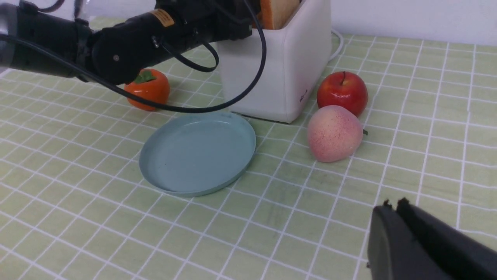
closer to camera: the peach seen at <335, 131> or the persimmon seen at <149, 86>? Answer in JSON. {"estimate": "peach"}
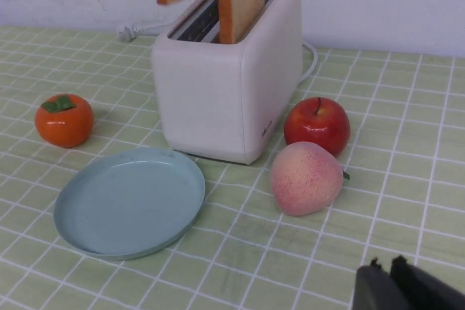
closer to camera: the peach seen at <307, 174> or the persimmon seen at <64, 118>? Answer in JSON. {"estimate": "peach"}
